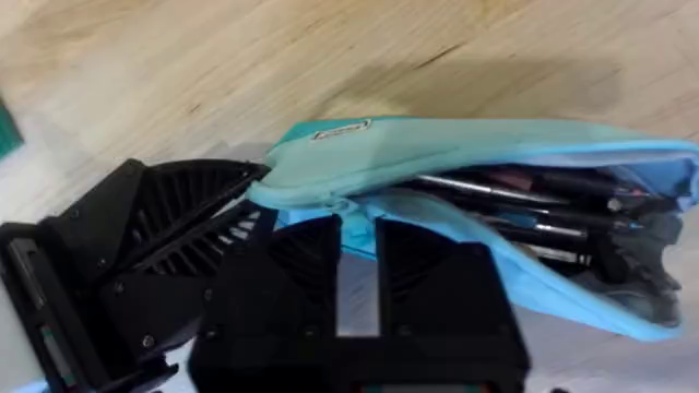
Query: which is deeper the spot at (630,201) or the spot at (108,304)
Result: The spot at (630,201)
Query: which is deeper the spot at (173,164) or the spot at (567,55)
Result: The spot at (567,55)
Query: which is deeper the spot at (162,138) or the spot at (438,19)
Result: The spot at (162,138)
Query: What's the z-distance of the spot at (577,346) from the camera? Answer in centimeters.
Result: 25.9 centimetres
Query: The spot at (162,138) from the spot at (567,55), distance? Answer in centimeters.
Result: 28.1 centimetres
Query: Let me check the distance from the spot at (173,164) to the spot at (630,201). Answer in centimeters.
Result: 24.2 centimetres
